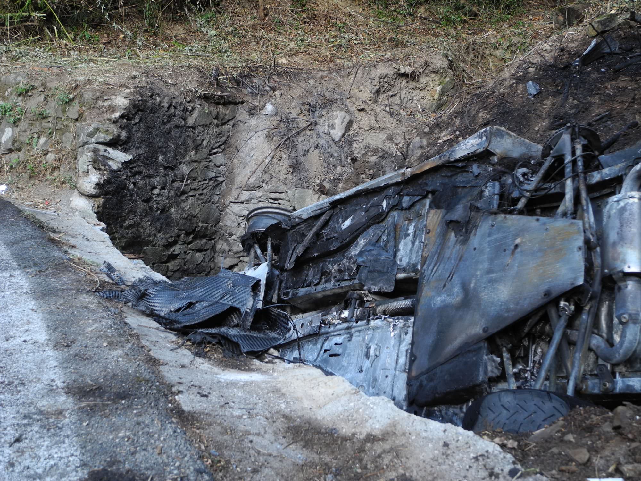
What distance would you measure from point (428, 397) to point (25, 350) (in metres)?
2.90

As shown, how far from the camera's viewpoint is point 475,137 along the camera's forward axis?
16.7ft

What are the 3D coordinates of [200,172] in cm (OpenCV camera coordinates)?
(-208, -118, 970)

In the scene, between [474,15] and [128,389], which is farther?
[474,15]

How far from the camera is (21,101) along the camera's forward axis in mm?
9227

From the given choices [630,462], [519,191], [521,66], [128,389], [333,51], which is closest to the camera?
[630,462]

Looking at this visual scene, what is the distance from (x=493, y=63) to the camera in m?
10.1

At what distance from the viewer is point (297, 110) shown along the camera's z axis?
10.2 metres

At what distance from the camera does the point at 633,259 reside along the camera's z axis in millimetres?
3559

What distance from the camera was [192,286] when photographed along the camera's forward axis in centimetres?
611

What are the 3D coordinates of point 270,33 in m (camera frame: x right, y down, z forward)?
(-1.01, -4.18, 11.35)

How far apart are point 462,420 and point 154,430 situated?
6.41ft

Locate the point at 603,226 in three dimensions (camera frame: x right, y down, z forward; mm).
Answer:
(1938, -93, 3848)

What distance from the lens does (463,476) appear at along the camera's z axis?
2658 mm

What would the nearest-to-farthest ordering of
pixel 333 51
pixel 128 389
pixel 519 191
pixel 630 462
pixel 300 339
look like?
pixel 630 462
pixel 128 389
pixel 519 191
pixel 300 339
pixel 333 51

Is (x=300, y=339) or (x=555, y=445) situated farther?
(x=300, y=339)

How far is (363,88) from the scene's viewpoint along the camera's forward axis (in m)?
10.2

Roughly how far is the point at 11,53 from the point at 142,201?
13.5ft

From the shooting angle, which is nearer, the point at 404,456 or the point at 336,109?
the point at 404,456

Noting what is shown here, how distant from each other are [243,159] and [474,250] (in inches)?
253

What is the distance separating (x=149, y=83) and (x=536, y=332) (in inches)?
296

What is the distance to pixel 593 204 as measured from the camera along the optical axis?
4.13 meters

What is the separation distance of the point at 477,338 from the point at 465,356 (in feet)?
0.51
